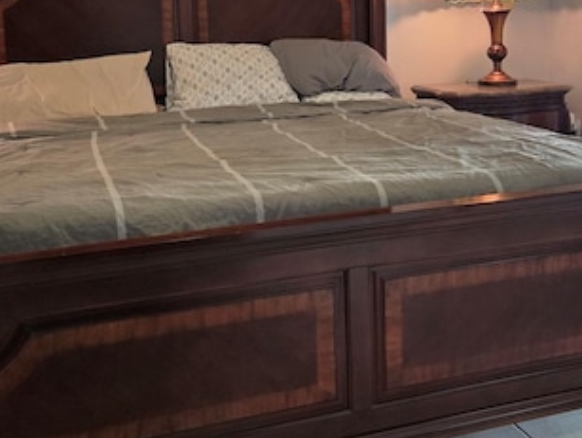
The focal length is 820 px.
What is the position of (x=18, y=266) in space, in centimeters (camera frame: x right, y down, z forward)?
(-54, 9, 166)

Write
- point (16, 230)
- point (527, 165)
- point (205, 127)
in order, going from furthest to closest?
point (205, 127)
point (527, 165)
point (16, 230)

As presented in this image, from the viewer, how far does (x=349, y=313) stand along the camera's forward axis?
1924mm

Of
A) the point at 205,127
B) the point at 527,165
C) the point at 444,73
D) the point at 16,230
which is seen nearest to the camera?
the point at 16,230

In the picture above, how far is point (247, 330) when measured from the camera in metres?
1.86

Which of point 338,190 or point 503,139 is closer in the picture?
point 338,190

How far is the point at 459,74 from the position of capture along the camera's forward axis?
4580 millimetres

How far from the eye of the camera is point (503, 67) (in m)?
4.71

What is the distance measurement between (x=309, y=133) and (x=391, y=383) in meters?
1.02

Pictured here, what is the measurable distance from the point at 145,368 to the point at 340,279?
1.54ft

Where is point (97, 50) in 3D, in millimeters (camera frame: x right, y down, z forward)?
(-890, -778, 3751)

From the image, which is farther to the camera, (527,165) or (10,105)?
(10,105)

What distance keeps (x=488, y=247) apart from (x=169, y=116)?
1.49m

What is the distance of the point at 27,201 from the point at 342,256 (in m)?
0.71

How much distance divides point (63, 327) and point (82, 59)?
7.15 feet

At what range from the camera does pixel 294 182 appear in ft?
6.45

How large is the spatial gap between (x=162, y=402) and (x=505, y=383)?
2.80 feet

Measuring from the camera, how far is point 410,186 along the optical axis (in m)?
1.97

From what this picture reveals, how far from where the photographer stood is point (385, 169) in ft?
6.87

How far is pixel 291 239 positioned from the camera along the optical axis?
1825 millimetres

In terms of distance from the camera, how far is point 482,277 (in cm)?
200

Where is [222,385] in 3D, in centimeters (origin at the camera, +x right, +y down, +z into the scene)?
(-15, 37, 187)
